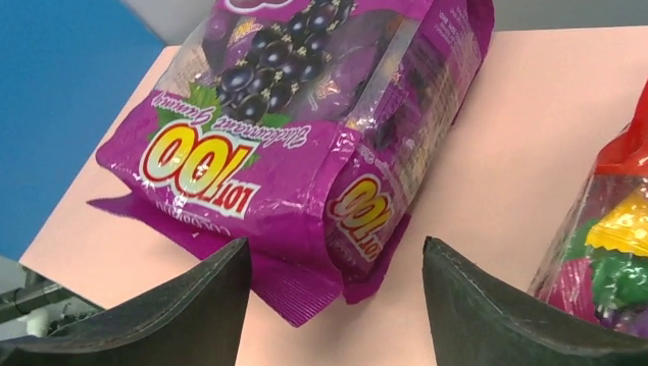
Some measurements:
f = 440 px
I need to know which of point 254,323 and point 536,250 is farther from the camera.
point 254,323

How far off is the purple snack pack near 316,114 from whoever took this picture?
about 16.0 centimetres

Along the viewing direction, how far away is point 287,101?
about 17.2 centimetres

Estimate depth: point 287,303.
about 14.8 centimetres

